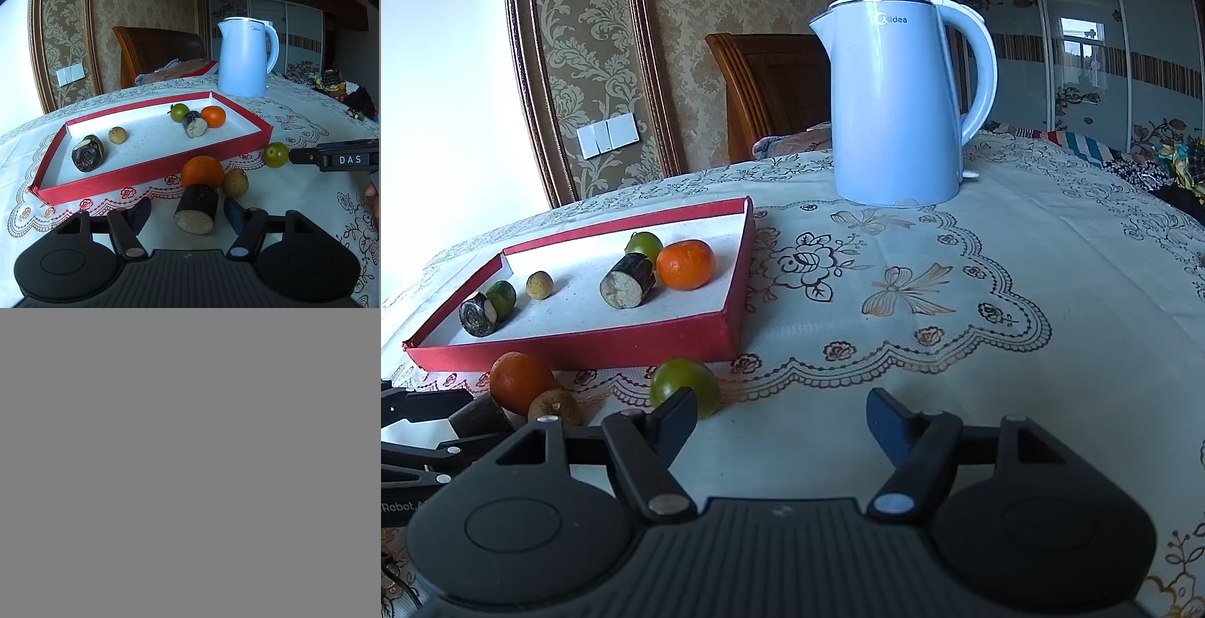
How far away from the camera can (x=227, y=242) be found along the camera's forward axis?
0.136 metres

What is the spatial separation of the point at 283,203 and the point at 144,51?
1.364 metres

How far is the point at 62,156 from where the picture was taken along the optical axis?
0.786 feet

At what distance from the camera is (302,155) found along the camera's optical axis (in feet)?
0.568

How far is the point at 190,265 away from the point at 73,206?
0.178 metres

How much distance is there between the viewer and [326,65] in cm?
226.8

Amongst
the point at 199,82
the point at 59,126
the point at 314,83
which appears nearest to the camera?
the point at 59,126

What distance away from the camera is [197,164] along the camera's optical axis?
0.537 ft

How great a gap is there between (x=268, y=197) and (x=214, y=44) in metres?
3.762

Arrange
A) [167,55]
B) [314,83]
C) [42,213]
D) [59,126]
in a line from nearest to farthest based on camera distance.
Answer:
[42,213]
[59,126]
[314,83]
[167,55]

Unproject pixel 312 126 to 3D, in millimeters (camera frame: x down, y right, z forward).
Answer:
(-67, 263, 305)

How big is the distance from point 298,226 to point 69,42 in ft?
3.514

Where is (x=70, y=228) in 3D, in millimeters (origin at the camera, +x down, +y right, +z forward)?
(38, -63, 74)

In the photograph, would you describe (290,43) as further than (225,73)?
Yes

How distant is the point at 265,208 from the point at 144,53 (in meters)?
1.352

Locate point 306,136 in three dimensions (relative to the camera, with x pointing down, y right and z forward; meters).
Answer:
(-0.039, 0.218, 0.272)

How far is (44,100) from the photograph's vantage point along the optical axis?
593 millimetres

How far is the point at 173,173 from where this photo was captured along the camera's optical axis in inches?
8.04

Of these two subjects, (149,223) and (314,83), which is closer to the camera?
(149,223)

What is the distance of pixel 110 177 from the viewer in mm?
170

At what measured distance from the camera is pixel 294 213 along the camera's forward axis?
0.271ft

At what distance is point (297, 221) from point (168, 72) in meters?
1.253

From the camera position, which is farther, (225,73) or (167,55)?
(167,55)
